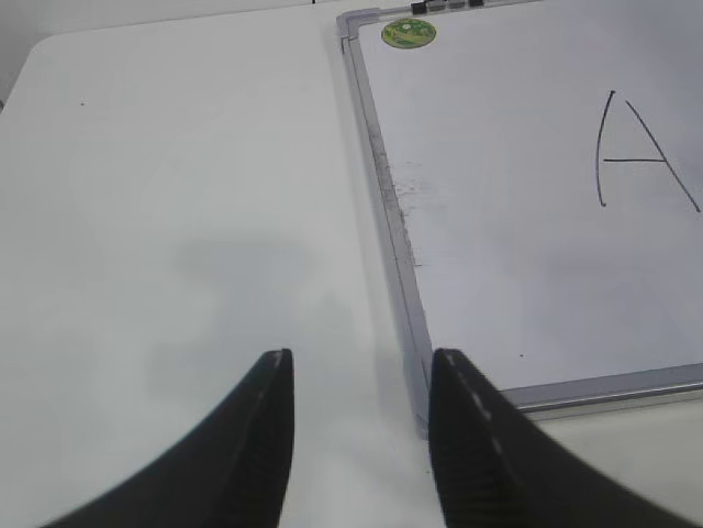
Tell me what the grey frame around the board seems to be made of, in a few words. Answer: Grey plastic or metal
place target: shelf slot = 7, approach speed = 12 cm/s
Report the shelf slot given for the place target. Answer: The shelf slot for the place target is 7.
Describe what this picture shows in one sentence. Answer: Two dark gripper fingers reach over a white surface, where a grey-framed whiteboard with a black letter A drawn on it lies to the right.
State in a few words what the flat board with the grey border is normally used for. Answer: Writing and drawing with markers
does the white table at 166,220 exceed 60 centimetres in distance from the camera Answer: No.
